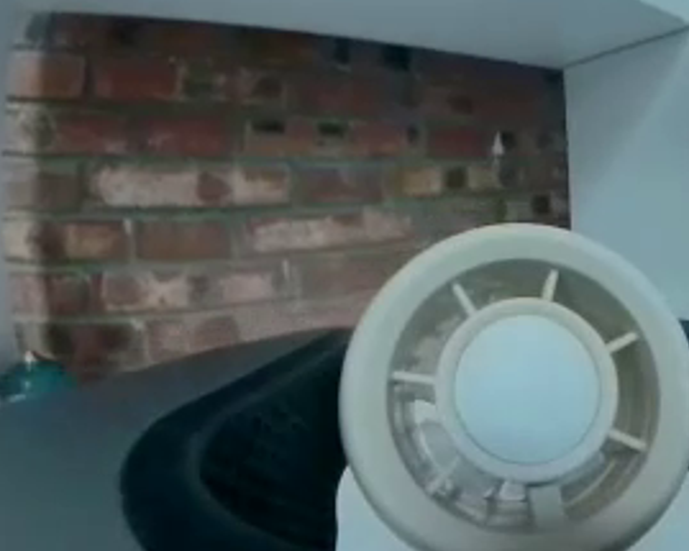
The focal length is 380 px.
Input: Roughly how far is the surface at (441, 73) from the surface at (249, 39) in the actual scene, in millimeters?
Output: Roughly 277mm
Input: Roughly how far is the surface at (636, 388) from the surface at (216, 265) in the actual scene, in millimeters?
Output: Roughly 494mm
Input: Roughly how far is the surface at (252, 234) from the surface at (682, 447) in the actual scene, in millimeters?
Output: Roughly 495mm
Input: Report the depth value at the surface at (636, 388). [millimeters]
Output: Roughly 79mm
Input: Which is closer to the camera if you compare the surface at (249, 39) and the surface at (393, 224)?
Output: The surface at (249, 39)
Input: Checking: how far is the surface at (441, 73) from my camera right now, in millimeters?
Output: Roughly 519mm
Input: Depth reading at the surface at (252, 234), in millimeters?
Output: Roughly 519mm
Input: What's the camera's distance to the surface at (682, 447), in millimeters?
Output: Roughly 70mm
